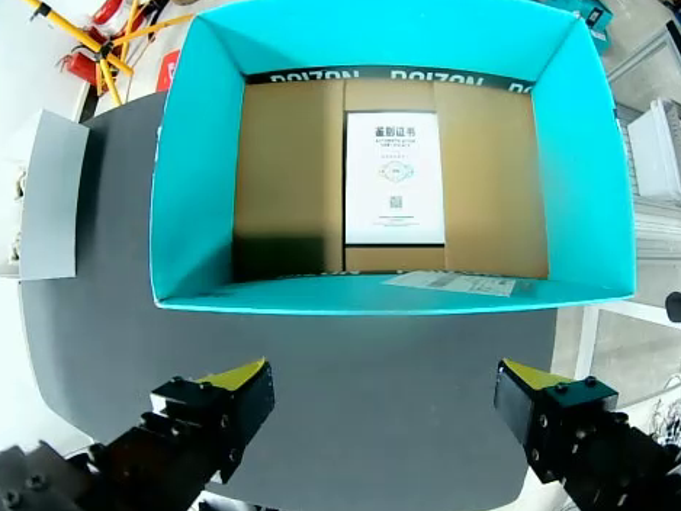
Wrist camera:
Give me the range from the camera to point (325, 343). Reply in plain English. Estimated at 35.5cm.
Now determine: point (161, 238) or point (341, 458), which is farther from the camera? Reply in plain English. Point (341, 458), it's more distant.
Estimate how far from the lens point (565, 337) is. Reply in plain English. It's about 79.7cm away.
Give the depth of point (463, 25) relative to the camera. Reply in plain English. I'd say 22.7cm.
How far does point (325, 343) sit from point (341, 458)? Reply in plain English. It comes to 17.2cm.
How far does point (288, 138) lie from the point of view of this shot? Reply in plain English. I'd say 36.0cm.
